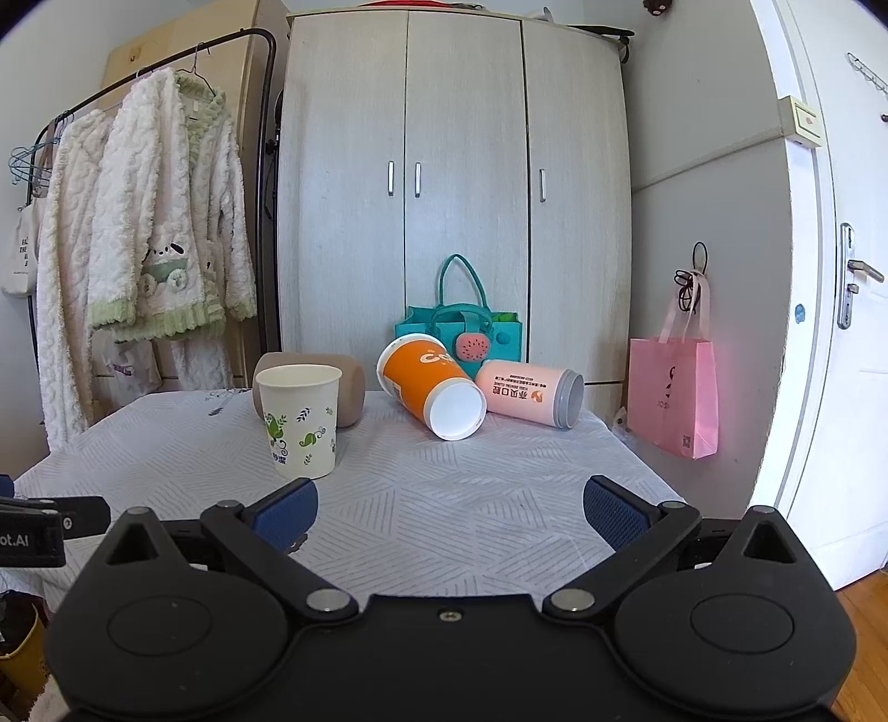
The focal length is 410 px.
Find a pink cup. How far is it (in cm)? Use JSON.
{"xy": [526, 393], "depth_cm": 42.0}
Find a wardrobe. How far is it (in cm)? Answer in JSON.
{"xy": [460, 195], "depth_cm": 105.4}
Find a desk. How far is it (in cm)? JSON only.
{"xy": [444, 500], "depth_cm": 28.8}
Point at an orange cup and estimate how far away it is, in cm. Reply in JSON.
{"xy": [428, 384], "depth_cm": 39.3}
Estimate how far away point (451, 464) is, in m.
0.347
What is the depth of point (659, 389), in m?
0.963
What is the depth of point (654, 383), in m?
0.976
